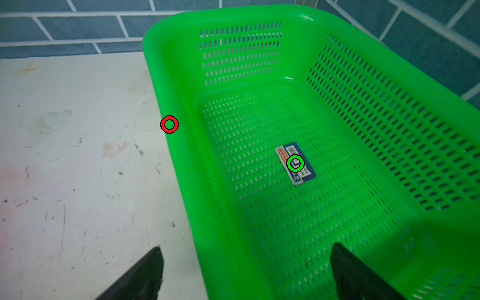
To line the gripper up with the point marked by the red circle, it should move 5 cm left and 5 cm up.
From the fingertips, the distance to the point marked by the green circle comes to 15 cm.
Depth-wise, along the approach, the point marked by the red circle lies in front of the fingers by 5 cm.
